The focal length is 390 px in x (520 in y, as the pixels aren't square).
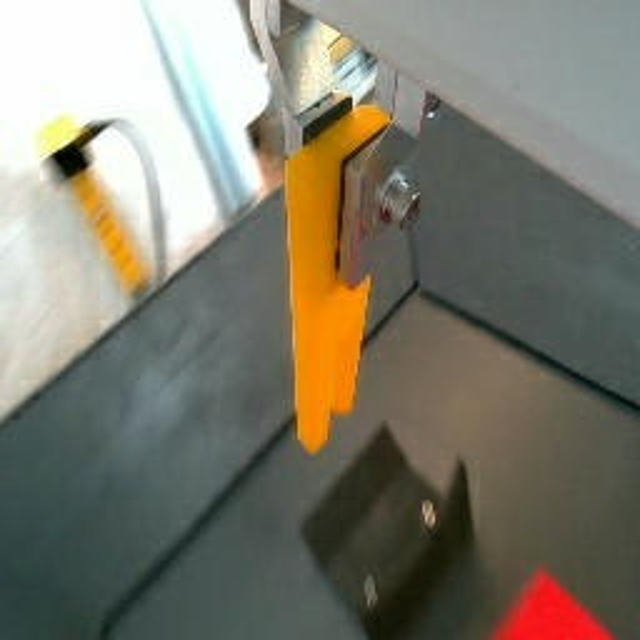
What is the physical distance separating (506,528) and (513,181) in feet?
0.992

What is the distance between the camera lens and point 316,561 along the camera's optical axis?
14.53 inches

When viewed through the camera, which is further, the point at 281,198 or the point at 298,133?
the point at 281,198

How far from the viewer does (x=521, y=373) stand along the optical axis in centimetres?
43.1

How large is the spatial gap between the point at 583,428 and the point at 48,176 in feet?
2.170

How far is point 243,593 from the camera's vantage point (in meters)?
0.391

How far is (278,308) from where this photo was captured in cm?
52.7

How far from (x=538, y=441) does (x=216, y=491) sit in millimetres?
351

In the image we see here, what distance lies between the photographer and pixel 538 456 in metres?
0.371

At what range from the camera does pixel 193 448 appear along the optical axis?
469 mm

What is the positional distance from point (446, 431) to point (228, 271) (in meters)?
0.310

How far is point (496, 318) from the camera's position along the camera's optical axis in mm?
473

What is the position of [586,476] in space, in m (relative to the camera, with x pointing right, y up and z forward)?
(0.244, -0.103, 0.345)

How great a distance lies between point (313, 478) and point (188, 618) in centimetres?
16.6

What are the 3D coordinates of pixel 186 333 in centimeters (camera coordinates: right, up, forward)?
(-16.1, -1.1, 49.7)

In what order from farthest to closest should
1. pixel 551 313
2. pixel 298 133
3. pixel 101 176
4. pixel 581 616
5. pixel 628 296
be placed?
pixel 101 176
pixel 551 313
pixel 628 296
pixel 581 616
pixel 298 133

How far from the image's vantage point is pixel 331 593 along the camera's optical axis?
14.28 inches

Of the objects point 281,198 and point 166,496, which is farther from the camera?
point 281,198

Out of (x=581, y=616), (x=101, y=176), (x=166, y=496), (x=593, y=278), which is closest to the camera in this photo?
(x=581, y=616)

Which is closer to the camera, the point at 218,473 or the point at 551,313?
the point at 551,313

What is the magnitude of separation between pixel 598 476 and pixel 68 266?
64.2 cm

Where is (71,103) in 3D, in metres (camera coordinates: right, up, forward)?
(-0.316, 0.215, 0.508)

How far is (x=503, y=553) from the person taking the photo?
1.091 feet
